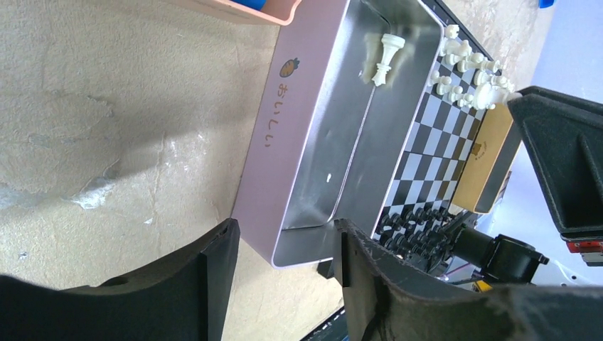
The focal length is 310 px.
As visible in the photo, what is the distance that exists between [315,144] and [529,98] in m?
0.142

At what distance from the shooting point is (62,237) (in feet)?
0.494

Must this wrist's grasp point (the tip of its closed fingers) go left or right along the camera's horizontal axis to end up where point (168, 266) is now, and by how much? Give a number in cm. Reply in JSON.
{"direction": "left", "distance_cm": 3.1}

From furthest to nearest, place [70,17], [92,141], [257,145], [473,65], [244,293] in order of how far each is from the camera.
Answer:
[473,65] > [244,293] > [257,145] > [92,141] > [70,17]

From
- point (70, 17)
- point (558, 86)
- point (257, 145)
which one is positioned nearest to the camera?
point (70, 17)

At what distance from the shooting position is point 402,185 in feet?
1.148

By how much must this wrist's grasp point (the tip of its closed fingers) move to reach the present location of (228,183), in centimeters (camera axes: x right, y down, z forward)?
(-4.5, -1.8, 5.9)

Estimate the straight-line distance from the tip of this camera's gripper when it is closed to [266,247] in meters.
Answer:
0.048

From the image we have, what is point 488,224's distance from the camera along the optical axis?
2.660 ft

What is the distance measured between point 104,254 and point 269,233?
91mm

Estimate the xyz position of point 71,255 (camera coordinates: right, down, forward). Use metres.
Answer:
(-0.121, 0.042, 0.156)

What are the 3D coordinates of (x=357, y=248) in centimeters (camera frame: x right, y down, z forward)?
(1.7, 2.5, 10.2)

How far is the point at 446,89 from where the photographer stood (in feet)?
1.058

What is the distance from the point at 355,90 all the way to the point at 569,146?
0.486 feet

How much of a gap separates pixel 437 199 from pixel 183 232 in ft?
1.212

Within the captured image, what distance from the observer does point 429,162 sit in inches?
14.87

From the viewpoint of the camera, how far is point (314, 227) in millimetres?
282

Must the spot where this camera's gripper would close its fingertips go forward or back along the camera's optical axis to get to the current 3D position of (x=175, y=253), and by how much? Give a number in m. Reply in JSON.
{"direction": "back", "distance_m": 0.053}

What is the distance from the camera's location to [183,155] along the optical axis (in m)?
0.179

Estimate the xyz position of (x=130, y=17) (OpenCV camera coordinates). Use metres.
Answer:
(-0.080, -0.072, 0.139)

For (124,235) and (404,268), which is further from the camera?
(124,235)

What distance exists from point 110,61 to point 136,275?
0.109 m

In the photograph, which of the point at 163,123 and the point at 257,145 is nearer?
the point at 163,123

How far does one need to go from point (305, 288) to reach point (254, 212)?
15.7cm

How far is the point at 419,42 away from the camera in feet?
0.797

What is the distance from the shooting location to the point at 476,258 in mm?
556
